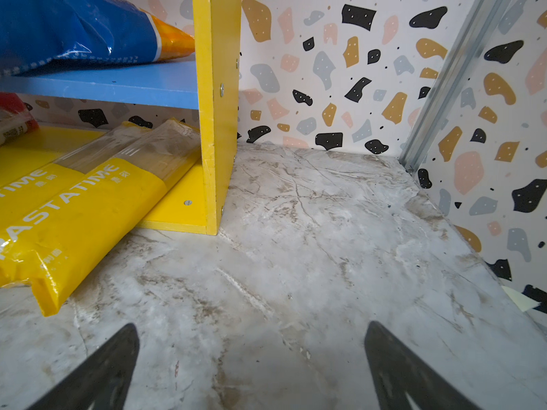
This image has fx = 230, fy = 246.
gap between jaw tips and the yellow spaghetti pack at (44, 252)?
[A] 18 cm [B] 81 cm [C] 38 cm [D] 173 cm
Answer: A
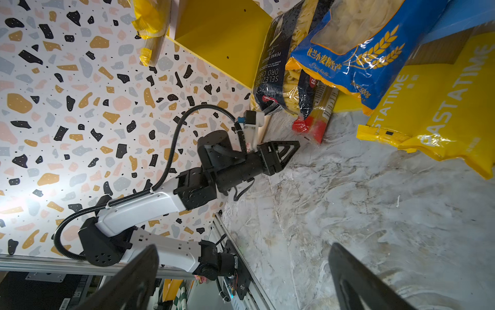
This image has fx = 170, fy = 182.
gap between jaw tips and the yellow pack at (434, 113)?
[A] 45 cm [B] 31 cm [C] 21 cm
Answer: B
